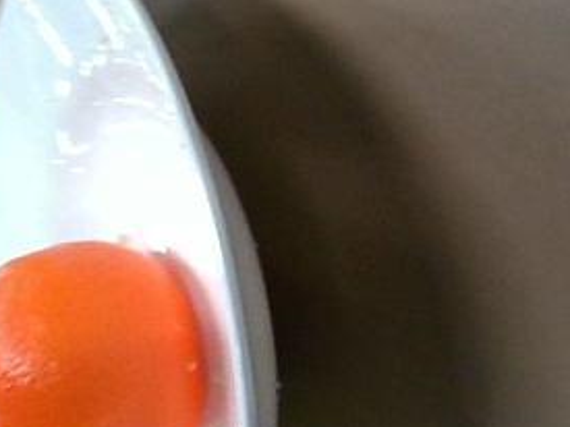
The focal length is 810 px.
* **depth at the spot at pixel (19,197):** 28.0 cm
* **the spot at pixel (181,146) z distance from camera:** 21.6 cm
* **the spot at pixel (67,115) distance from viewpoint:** 25.2 cm
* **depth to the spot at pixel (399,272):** 18.4 cm
